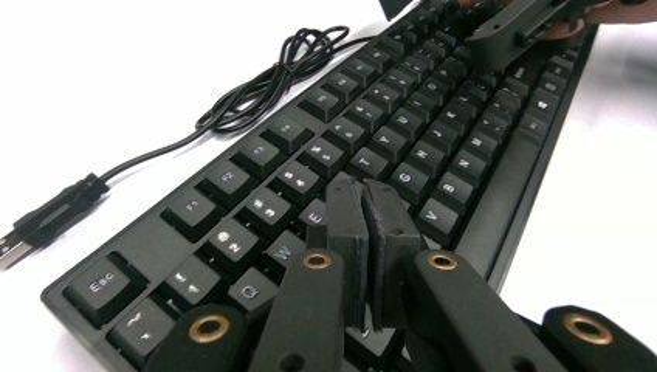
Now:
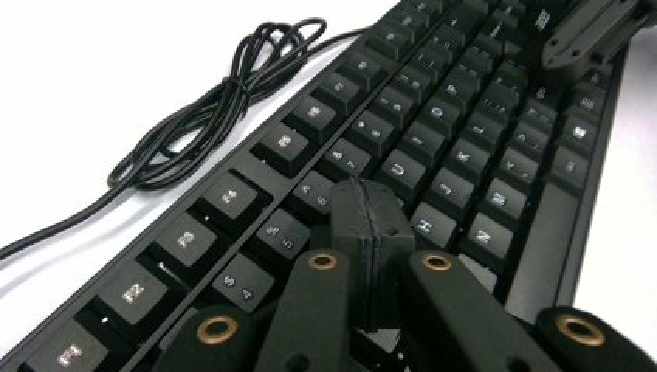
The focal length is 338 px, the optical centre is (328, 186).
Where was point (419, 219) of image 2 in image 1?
[416, 150]
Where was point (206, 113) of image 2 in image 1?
[261, 87]
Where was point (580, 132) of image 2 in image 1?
[542, 105]
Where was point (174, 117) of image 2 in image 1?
[239, 88]
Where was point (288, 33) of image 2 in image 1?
[319, 37]
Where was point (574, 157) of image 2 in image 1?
[536, 120]
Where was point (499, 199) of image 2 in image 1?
[477, 142]
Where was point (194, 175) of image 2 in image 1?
[253, 128]
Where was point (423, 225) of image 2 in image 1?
[420, 154]
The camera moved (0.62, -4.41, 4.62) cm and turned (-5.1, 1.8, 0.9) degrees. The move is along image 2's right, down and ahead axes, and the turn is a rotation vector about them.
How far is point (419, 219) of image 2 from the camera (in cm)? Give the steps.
Match in image 1: (416, 150)
Lens distortion: small
With the camera's turn undone = (416, 150) rotated by (5.1, -1.8, -0.9) degrees = (405, 118)
Disparity in y = 118 − 219 = -101 px
Pixels from centre = 118 − 186 = -68 px
Depth = (focal length × move down − pixels from centre × move ahead) ÷ disparity = (338 × (-4.41) − (-68) × 4.62) ÷ (-101) = (-1490.58 − (-314.16)) ÷ (-101) = -1176.42 ÷ (-101) = 11.6 cm
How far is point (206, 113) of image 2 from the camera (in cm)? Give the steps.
Match in image 1: (261, 87)
Lens distortion: small
With the camera's turn undone = (261, 87) rotated by (5.1, -1.8, -0.9) degrees = (246, 54)
Disparity in y = 54 − 113 = -59 px
Pixels from centre = 54 − 186 = -132 px
Depth = (focal length × move down − pixels from centre × move ahead) ÷ disparity = (338 × (-4.41) − (-132) × 4.62) ÷ (-59) = (-1490.58 − (-609.84)) ÷ (-59) = -880.74 ÷ (-59) = 14.9 cm
